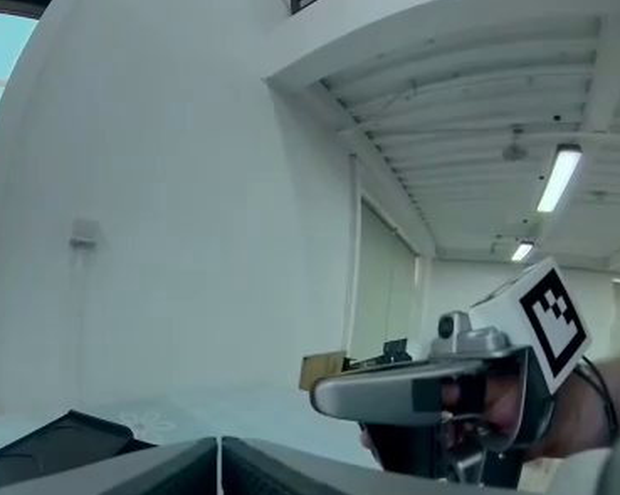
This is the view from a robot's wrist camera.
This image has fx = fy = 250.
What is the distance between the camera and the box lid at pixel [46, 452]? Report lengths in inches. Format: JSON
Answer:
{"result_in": 5.3}
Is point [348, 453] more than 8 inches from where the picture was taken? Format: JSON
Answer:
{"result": true}
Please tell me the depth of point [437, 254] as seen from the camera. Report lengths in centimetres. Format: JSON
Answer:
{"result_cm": 521.5}
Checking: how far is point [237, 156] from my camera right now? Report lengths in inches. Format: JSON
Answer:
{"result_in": 48.2}
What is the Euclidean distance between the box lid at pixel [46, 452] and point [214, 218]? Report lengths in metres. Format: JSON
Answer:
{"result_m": 1.011}
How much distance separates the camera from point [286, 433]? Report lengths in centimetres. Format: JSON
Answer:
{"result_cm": 48.0}
